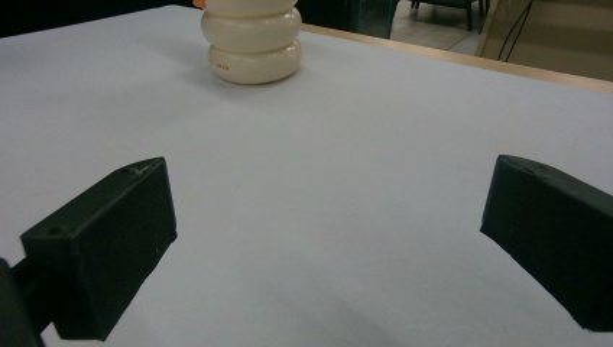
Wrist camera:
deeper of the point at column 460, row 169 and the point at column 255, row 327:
the point at column 460, row 169
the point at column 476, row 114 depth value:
28 cm
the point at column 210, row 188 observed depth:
21 cm
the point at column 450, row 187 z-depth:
20 cm
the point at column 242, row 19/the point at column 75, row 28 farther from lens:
the point at column 75, row 28
